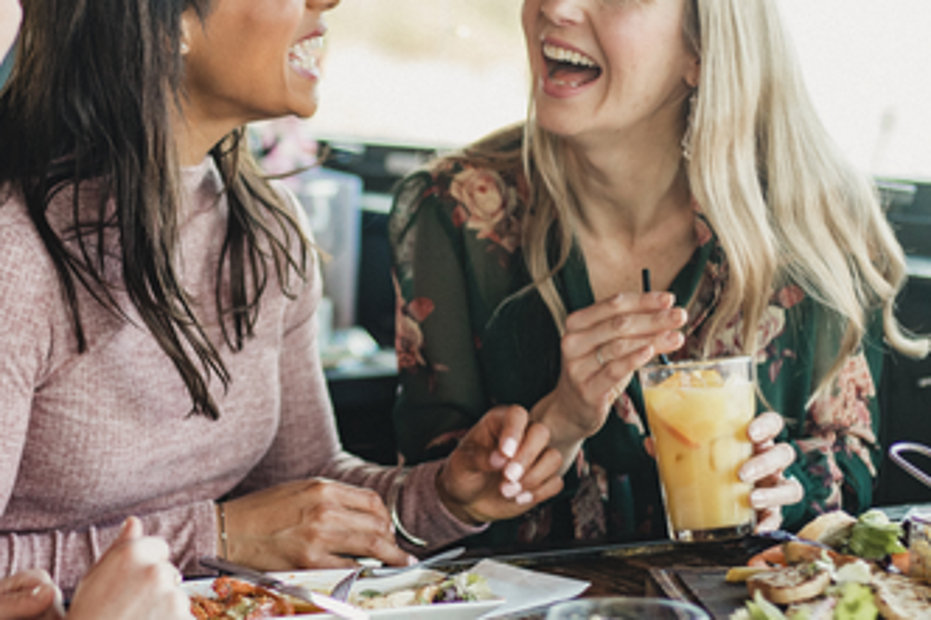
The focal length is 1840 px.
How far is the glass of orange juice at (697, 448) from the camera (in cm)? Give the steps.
Edge pixels: (696, 360), (711, 540)
Real size ≈ 18.6 cm
Apparent size = sqrt((711 - 696)^2 + (540 - 360)^2) = 181 px
Distance = focal length * real size / apparent size = 1840 * 18.6 / 181 = 189.1 cm
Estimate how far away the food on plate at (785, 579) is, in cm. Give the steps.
Edge pixels: (750, 589), (833, 577)
Real size ≈ 6.9 cm
Apparent size = sqrt((833 - 750)^2 + (589 - 577)^2) = 84 px
Distance = focal length * real size / apparent size = 1840 * 6.9 / 84 = 151.1 cm
